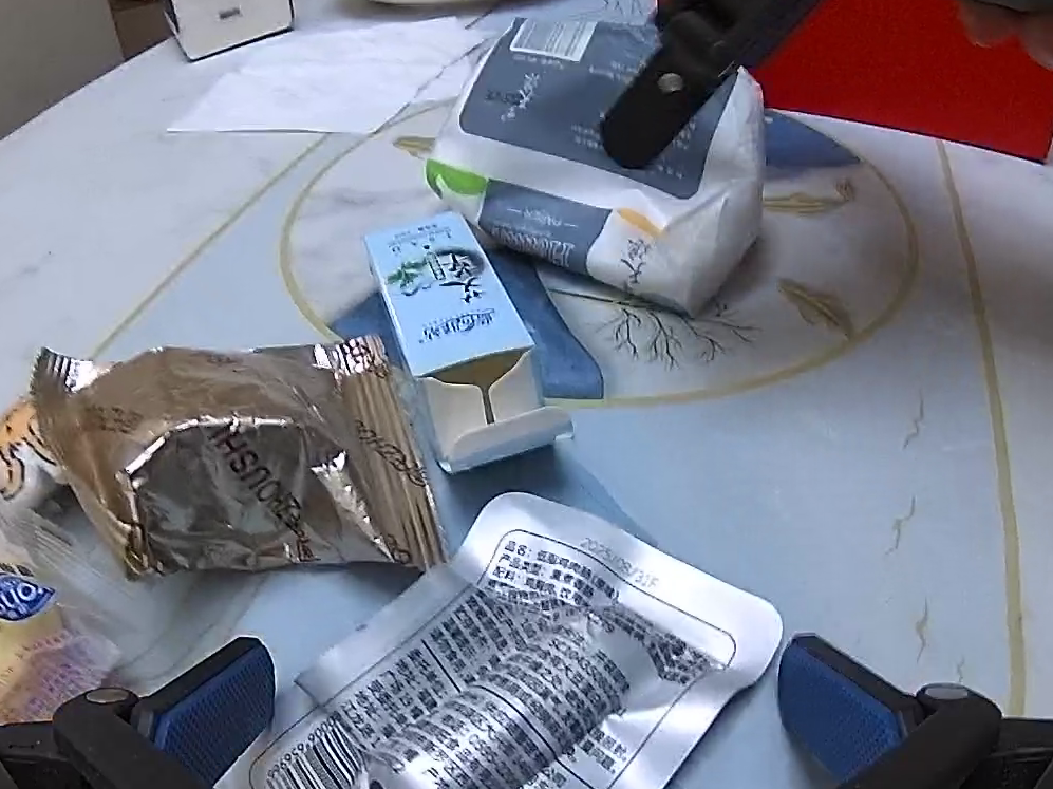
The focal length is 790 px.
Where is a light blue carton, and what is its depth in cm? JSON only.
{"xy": [463, 335], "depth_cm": 18.7}
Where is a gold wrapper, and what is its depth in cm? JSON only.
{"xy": [263, 459], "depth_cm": 15.8}
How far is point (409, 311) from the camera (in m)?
0.20
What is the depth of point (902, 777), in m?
0.07
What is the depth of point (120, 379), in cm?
17.9
